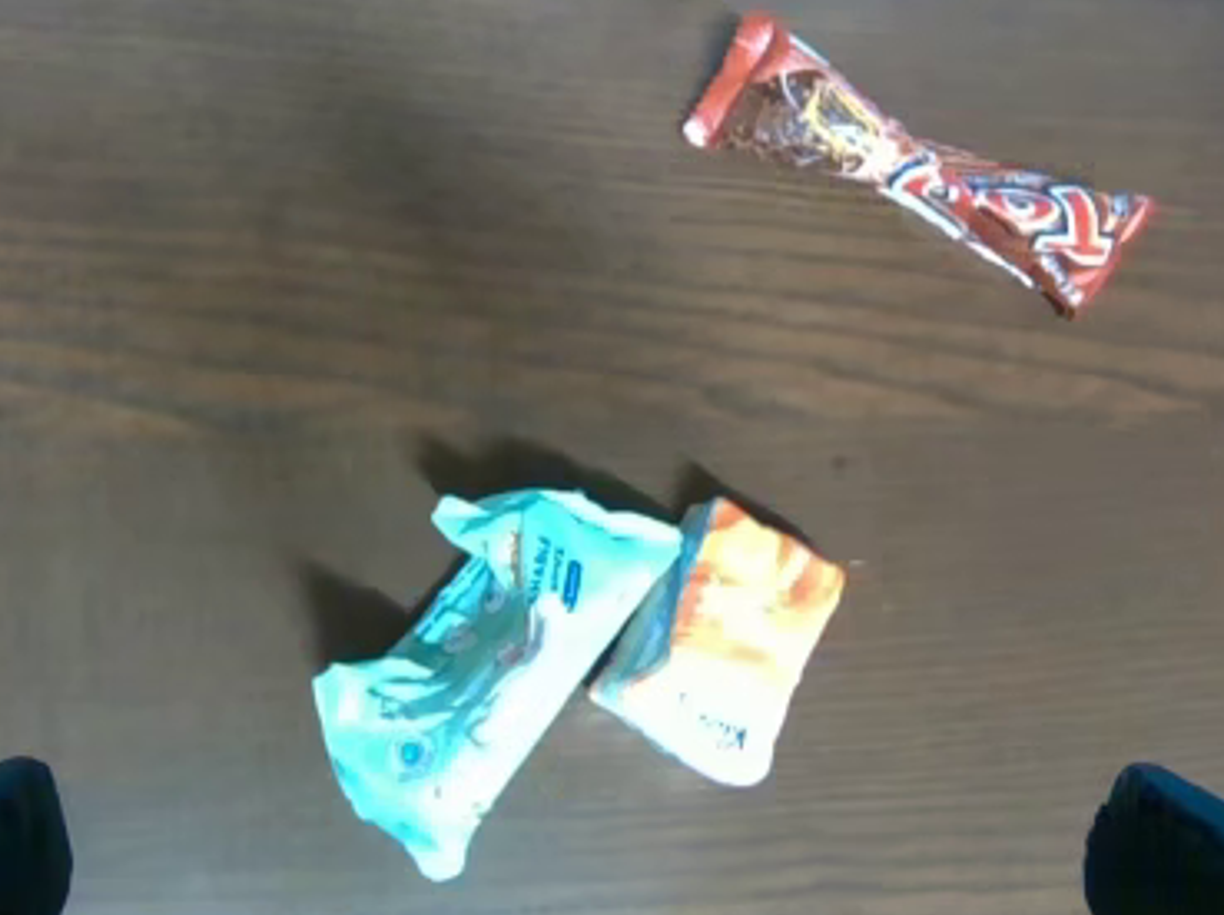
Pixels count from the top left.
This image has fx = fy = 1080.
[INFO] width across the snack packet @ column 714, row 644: 0.051 m
